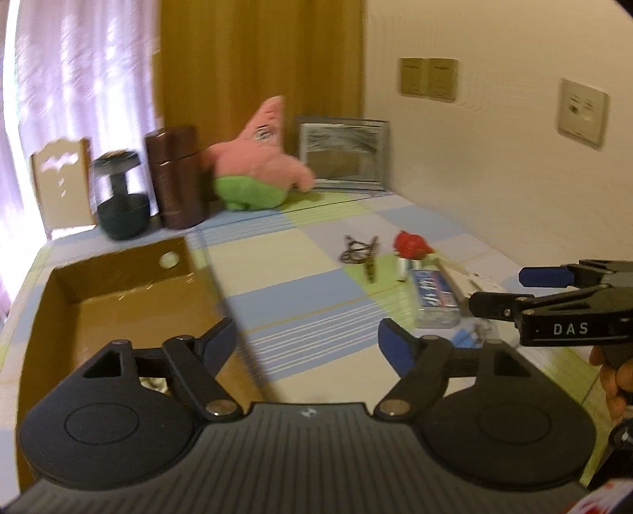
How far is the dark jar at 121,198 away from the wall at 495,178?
roughly 0.700 meters
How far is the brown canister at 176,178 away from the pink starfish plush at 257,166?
roughly 0.156 meters
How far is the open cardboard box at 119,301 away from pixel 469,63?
roughly 0.706 meters
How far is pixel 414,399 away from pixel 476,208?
roughly 0.545 meters
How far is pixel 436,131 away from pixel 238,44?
roughly 0.461 meters
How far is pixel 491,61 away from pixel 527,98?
roughly 0.099 meters
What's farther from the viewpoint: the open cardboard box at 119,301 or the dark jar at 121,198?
the dark jar
